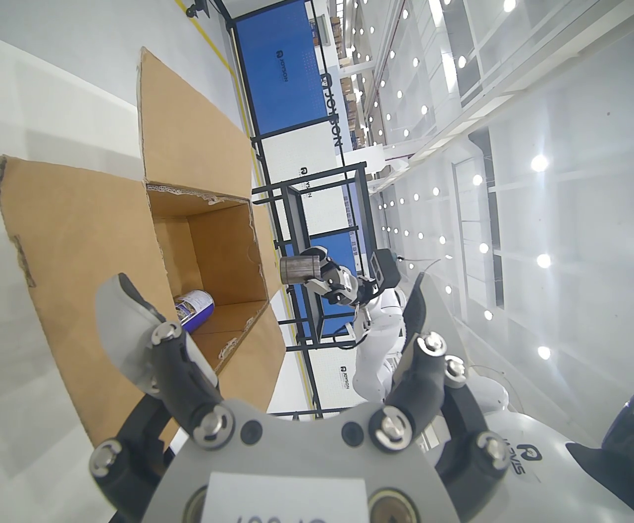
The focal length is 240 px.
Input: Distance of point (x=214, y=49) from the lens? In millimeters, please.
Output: approx. 2384 millimeters
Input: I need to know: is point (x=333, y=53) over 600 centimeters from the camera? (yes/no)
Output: no
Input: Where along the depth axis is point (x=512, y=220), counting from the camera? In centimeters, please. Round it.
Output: approx. 376 centimeters
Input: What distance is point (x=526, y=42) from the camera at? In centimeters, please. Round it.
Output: approx. 267 centimeters
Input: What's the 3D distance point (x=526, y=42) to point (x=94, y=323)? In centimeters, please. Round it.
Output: approx. 494 centimeters
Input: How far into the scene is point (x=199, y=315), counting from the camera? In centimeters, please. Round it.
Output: approx. 42 centimeters
